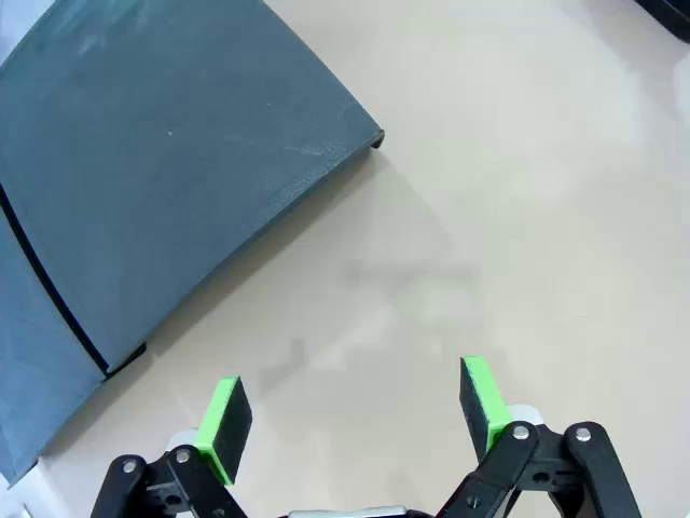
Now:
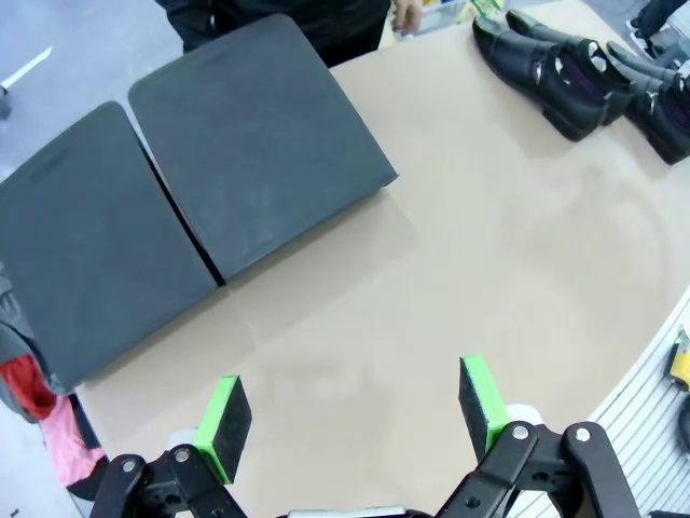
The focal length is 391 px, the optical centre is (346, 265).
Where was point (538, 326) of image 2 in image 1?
[658, 376]
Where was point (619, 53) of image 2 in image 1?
out of view
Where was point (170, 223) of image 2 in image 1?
[32, 290]
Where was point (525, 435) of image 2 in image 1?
on the gripper
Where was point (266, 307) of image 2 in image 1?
[204, 380]
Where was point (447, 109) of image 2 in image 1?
out of view
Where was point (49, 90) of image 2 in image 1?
hidden
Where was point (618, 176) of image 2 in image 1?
out of view
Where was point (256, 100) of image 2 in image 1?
[110, 58]
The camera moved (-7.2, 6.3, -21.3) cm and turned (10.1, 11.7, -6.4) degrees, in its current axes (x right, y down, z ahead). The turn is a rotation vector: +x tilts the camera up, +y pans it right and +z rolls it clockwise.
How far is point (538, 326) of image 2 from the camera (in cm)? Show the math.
Match in image 1: (658, 376)
Lens distortion: too large to triangulate
Depth by eye ≈ 43.8 cm
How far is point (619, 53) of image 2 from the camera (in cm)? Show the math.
Match in image 1: out of view, so can't triangulate
Depth by eye ≈ 56.0 cm
